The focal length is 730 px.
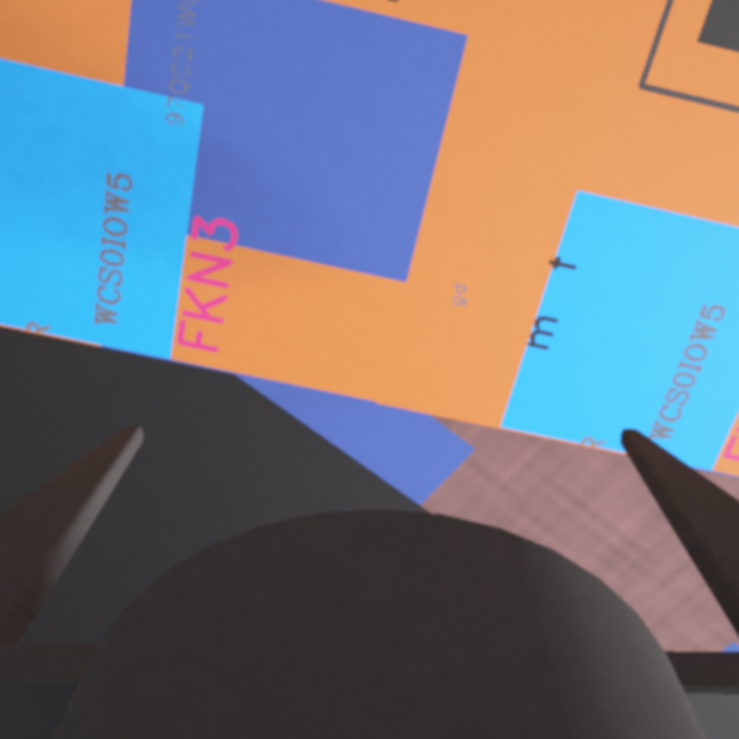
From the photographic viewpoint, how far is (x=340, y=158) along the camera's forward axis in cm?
17.7

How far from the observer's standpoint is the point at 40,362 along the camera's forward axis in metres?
0.23

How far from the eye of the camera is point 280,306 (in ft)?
0.63

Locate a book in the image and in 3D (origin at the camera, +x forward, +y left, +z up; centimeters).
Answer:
[424,138], at (17.5, -1.3, 5.6)

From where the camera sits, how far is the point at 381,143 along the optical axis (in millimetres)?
175

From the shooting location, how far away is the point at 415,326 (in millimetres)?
194

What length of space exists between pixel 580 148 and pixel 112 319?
0.13 meters

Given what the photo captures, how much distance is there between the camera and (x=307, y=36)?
0.545 feet

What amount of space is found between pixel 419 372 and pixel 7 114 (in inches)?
4.79

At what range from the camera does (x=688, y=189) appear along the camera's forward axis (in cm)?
17.9

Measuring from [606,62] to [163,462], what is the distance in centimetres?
18.1

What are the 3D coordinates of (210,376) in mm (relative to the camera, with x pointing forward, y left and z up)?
(236, 52, -2)

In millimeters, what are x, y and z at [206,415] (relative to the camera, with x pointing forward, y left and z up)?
(242, 54, -15)

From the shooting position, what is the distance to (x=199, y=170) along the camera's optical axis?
0.18m

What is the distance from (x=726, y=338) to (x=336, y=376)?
0.343 ft
